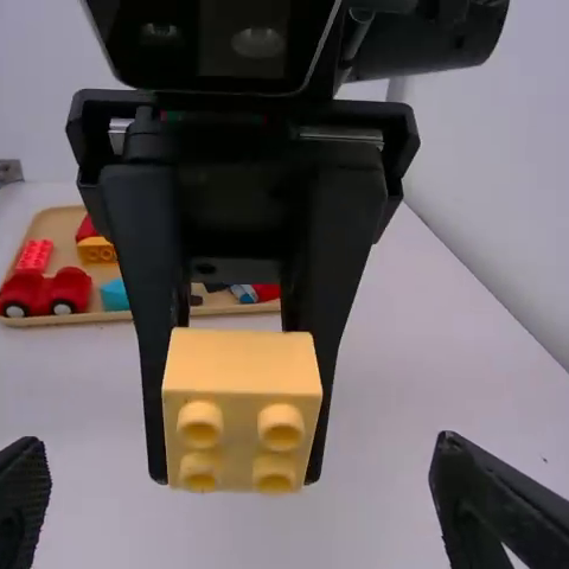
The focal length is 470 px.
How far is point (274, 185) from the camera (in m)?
0.131
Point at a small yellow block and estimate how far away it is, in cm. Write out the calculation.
Location: (242, 369)
Opposite edges: (240, 490), (242, 330)
Apparent span = √((242 − 240)² + (490 − 330)²) = 160 px
True span ≈ 3.5 cm
Distance from the camera = focal length × true span / apparent span = 470 × 3.5 / 160 = 10.3 cm
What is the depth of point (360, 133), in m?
0.137
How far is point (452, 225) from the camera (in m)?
0.664
